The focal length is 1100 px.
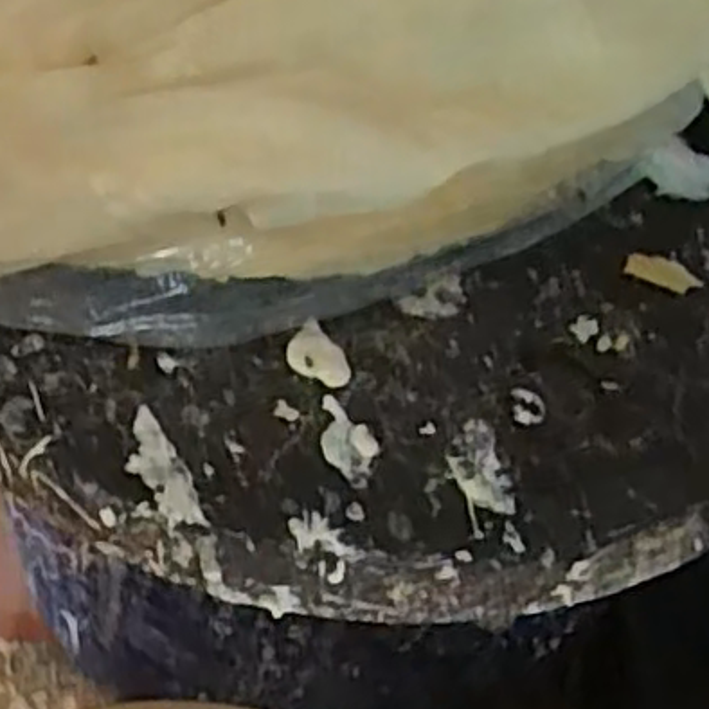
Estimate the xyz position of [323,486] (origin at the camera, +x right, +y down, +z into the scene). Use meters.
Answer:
(-0.016, 0.062, 0.526)

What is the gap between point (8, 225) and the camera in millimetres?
488

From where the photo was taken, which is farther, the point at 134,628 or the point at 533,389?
the point at 134,628

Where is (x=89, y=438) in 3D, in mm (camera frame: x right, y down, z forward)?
(-129, 41, 524)

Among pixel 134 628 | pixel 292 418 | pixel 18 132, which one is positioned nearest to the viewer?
pixel 18 132

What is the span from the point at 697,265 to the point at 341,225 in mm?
219

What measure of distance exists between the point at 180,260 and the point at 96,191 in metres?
0.052

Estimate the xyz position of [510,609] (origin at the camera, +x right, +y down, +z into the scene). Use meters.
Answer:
(0.072, 0.120, 0.547)

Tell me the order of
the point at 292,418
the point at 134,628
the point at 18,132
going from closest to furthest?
the point at 18,132
the point at 292,418
the point at 134,628

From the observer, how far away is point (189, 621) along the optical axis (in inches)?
29.25

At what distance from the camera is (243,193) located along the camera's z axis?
1.621 feet

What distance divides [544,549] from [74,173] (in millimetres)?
281

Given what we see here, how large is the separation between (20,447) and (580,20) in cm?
33.9

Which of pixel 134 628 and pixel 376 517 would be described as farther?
pixel 134 628

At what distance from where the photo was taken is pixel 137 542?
1.712 ft

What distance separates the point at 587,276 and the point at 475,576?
0.585 feet

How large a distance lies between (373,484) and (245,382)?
0.081m

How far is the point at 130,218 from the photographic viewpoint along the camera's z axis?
1.622ft

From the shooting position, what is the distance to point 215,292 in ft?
1.736

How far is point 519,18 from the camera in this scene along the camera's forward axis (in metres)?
0.526

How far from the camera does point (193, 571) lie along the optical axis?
52.2 cm

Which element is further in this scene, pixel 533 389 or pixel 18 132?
pixel 533 389

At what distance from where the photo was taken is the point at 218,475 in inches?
20.53
